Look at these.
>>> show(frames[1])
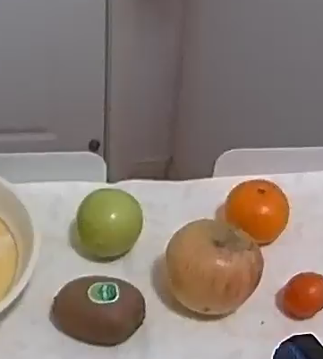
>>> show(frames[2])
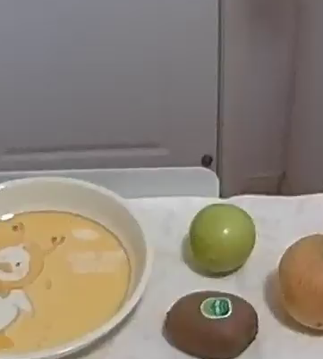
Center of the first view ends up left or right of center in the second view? right
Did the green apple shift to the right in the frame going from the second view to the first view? no
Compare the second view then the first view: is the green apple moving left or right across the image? left
